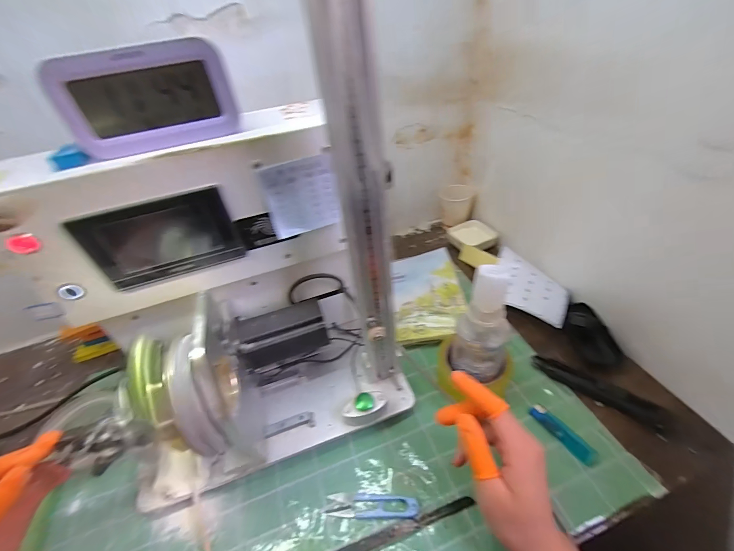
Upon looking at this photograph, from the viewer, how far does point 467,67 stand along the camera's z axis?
1.977 feet

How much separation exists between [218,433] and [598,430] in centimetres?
43.5

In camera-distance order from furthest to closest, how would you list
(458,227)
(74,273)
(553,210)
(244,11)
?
(458,227), (553,210), (244,11), (74,273)

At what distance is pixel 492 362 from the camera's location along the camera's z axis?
40.2 cm

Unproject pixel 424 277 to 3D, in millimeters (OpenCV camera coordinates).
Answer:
(111, 4, 630)

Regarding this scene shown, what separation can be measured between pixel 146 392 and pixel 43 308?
0.174m

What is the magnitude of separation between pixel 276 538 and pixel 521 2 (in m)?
0.788

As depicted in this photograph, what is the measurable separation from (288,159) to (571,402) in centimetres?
46.0

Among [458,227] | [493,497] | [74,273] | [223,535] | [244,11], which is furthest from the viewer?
[458,227]

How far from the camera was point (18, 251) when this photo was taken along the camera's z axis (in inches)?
11.18

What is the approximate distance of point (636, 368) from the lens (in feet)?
1.495

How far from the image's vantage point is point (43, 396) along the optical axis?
545 mm

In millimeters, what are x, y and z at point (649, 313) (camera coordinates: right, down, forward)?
(385, 51, 441)

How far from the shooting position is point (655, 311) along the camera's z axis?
434 mm

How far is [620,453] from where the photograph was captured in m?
0.377

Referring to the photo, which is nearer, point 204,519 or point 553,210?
point 204,519

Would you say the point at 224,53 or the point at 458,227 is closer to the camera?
the point at 224,53

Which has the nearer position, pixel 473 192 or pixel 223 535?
pixel 223 535

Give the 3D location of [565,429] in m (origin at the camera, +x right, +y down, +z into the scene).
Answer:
(0.244, 0.190, 0.399)

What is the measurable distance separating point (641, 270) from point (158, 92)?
1.952 feet

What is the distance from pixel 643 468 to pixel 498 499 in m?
0.208

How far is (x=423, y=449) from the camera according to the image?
405mm

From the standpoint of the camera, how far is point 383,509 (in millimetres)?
357
